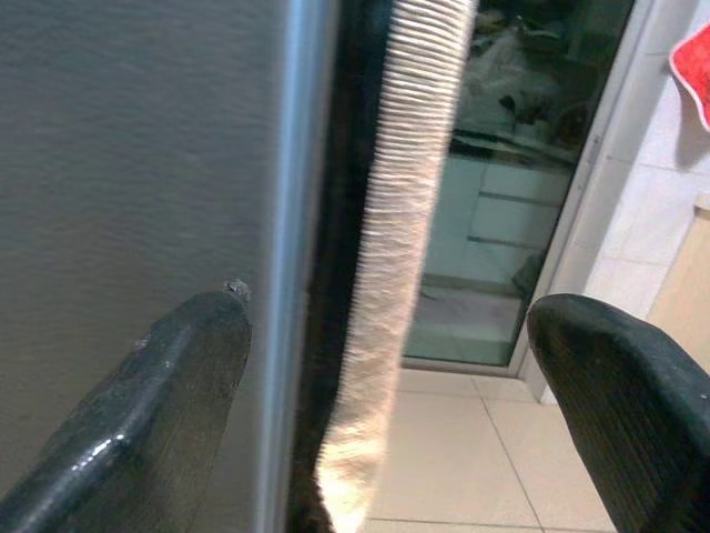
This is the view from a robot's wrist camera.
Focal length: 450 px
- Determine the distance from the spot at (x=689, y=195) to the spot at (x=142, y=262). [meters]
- 1.239m
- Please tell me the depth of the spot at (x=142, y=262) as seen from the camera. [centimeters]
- 10.5cm
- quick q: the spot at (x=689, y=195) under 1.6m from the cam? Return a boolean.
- True
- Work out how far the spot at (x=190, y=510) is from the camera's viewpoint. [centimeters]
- 7.1cm
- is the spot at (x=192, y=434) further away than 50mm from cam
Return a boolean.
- True
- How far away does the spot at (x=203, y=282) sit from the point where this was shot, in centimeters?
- 10.7cm
